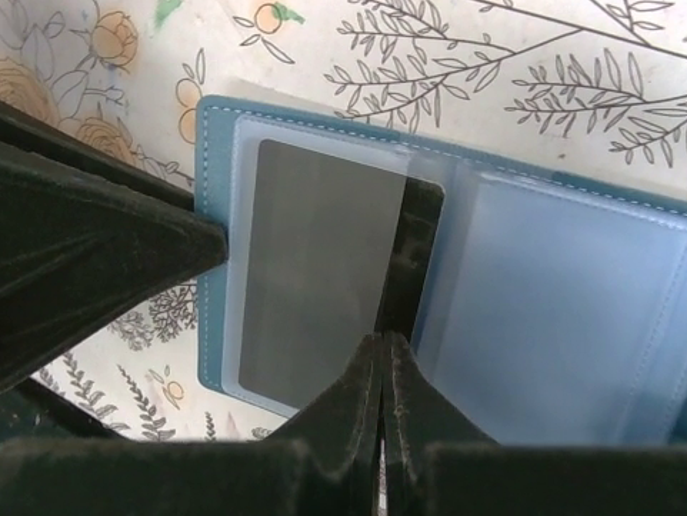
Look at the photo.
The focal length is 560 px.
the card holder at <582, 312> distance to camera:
13.3 cm
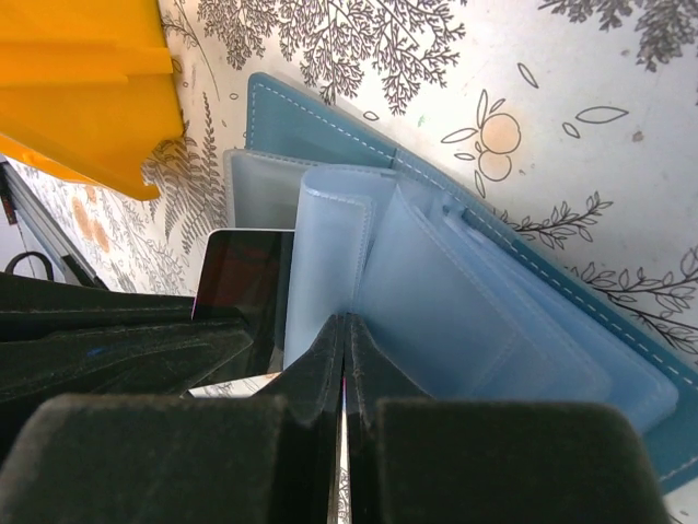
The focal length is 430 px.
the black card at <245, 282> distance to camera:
14.0 cm
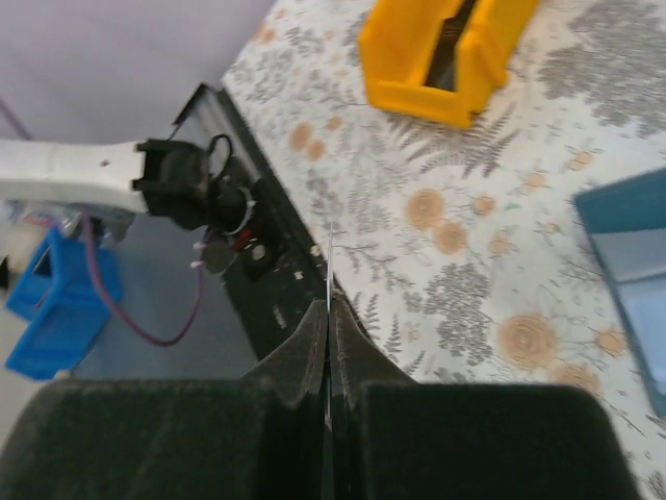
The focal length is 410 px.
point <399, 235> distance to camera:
39.4 cm
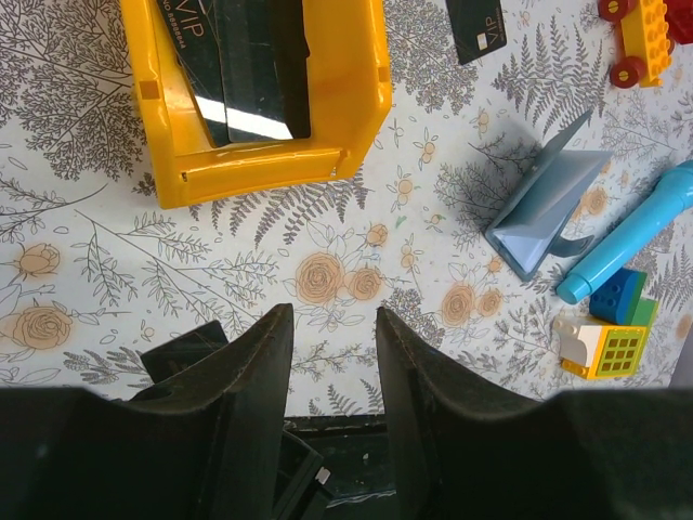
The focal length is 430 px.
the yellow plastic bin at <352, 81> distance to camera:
23.1 cm
